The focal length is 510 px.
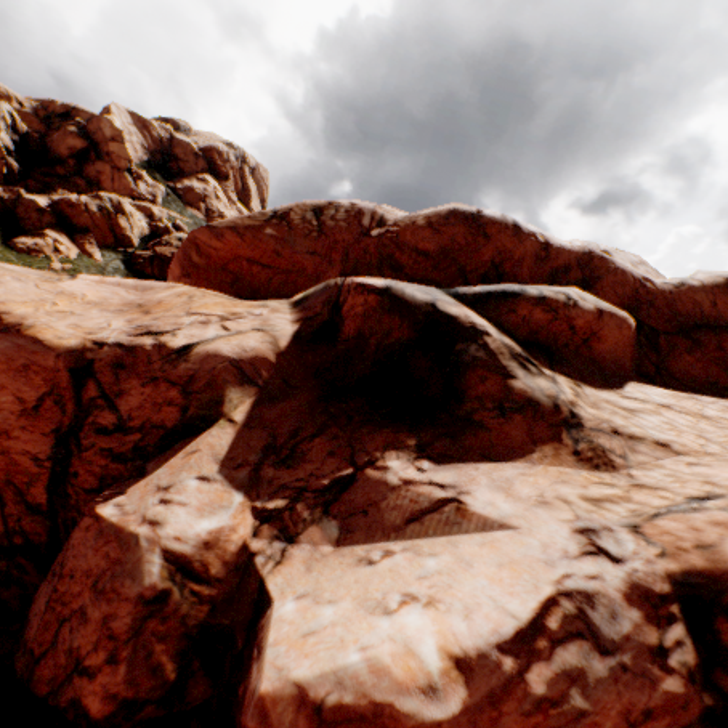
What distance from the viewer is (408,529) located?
431 inches

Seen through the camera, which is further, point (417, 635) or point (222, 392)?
point (222, 392)

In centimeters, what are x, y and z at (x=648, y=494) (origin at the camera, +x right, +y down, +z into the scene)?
(626, 288, 1061)

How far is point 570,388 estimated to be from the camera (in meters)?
14.9

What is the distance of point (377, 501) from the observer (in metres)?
11.8

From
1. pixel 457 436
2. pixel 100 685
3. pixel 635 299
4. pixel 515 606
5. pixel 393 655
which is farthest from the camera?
pixel 635 299

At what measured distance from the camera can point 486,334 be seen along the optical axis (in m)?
15.9

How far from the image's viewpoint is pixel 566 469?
40.0 feet

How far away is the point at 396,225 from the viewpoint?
77.7 ft

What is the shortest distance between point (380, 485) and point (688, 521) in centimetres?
653

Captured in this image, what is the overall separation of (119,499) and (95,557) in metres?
1.48

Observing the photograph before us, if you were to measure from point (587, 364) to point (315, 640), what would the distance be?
44.7 ft

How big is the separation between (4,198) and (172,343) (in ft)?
183

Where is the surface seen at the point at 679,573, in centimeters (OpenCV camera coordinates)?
(547, 363, 823)

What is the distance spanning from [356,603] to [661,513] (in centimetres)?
641

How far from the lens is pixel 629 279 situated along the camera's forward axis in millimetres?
20956

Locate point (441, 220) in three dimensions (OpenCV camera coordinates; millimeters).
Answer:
(3404, -6045, 22320)

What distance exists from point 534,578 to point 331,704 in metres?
3.92

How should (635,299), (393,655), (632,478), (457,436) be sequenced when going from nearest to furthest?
(393,655), (632,478), (457,436), (635,299)

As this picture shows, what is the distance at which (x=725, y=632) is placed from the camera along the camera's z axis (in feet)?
24.4

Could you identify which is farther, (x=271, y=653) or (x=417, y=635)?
(x=271, y=653)

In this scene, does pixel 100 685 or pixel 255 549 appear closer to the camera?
pixel 100 685

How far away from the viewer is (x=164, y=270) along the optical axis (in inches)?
2368
